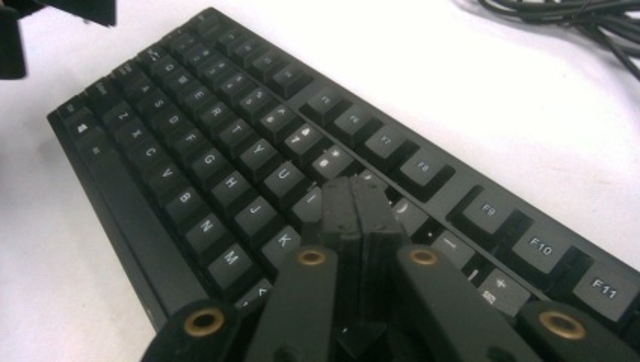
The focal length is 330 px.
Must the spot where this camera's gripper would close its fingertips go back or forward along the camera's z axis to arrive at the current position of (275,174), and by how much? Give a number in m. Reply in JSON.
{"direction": "forward", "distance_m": 0.026}

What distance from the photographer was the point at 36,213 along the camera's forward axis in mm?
178

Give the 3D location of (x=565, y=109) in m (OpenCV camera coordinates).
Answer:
(0.119, -0.035, 0.157)

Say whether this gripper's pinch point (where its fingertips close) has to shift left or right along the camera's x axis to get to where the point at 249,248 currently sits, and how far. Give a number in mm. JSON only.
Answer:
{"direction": "left", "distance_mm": 36}

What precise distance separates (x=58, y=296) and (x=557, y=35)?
11.44 inches

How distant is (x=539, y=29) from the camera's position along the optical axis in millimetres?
190

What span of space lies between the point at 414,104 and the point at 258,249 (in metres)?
0.112

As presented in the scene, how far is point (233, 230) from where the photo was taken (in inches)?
5.28

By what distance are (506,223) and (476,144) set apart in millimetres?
57

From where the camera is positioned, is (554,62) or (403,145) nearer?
(403,145)

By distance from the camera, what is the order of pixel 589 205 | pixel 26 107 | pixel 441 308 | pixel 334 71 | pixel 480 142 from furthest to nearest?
1. pixel 26 107
2. pixel 334 71
3. pixel 480 142
4. pixel 589 205
5. pixel 441 308

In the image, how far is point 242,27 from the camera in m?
0.205

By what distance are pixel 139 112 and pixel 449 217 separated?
168mm

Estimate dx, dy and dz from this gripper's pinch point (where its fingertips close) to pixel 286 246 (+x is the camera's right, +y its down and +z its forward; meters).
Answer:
(-0.021, 0.018, 0.008)

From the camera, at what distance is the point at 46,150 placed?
20.4 centimetres

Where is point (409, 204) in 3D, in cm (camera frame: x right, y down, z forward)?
(3.3, 0.9, 12.1)

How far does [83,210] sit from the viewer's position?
0.174m

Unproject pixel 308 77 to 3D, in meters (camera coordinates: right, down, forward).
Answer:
(-0.006, -0.053, 0.169)

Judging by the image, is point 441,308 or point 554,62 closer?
point 441,308

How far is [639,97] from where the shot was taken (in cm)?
15.4

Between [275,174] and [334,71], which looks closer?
[275,174]

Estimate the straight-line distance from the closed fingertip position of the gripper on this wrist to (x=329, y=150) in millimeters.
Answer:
34

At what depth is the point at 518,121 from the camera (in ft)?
0.520

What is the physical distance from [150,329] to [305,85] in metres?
0.131

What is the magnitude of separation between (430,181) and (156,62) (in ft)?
0.579

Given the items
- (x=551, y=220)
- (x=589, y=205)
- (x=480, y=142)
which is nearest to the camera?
(x=551, y=220)

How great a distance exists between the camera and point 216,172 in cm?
14.6
